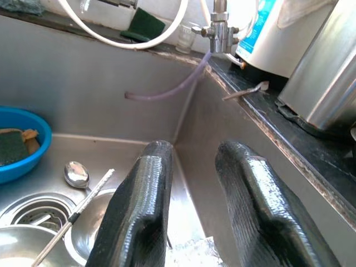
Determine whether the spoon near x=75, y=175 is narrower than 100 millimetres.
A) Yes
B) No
A
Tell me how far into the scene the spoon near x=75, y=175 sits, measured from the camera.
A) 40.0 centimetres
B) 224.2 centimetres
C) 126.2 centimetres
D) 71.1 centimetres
A
